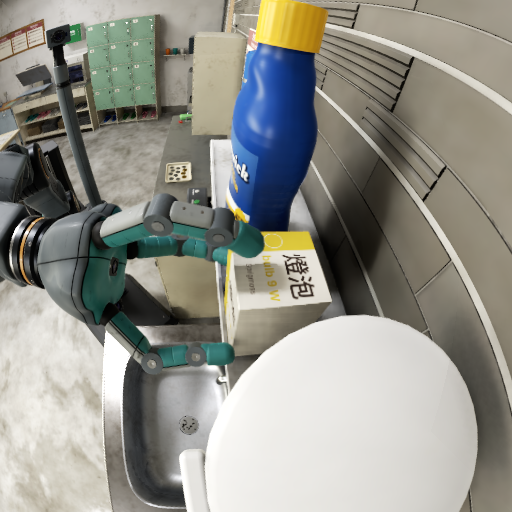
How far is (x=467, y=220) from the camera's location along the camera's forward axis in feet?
0.41

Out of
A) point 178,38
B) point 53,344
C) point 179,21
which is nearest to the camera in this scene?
point 53,344

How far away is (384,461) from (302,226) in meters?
0.31

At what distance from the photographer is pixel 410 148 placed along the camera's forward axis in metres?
0.17

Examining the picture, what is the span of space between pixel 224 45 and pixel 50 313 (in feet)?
6.94

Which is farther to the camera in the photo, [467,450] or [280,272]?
[280,272]

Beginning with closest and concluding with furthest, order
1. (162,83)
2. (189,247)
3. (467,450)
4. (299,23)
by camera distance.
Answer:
1. (467,450)
2. (299,23)
3. (189,247)
4. (162,83)

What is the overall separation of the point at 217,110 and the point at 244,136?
1104mm

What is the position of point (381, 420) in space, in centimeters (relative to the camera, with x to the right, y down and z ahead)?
(5.1, 6.7, 8.2)

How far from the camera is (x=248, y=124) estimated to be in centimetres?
16.8

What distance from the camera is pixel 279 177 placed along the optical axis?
7.41 inches

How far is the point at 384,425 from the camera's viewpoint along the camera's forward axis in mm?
81

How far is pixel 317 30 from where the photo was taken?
0.12 meters

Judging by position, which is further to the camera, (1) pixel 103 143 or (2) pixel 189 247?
(1) pixel 103 143

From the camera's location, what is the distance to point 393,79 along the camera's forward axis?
0.17 metres

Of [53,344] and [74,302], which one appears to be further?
[53,344]

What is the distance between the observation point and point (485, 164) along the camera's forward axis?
0.11 metres

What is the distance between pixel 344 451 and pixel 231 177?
24.6cm

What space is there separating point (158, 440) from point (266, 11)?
1162 millimetres

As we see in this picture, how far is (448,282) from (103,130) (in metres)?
4.48

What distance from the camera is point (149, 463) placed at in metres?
0.69

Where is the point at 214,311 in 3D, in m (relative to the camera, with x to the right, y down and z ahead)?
(-0.280, 0.375, 1.707)

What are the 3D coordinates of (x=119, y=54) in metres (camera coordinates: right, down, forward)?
(-1.892, -2.793, 2.462)
